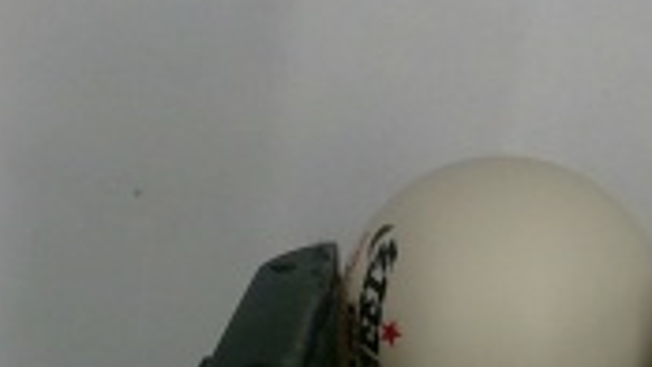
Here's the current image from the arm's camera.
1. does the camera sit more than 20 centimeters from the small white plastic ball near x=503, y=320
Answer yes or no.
No.
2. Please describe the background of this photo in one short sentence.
The background is a plain, pale grey surface.
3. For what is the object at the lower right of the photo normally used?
Playing table tennis
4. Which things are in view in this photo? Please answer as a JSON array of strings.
["white ball with black lettering and a red star", "dark grey gripper finger"]
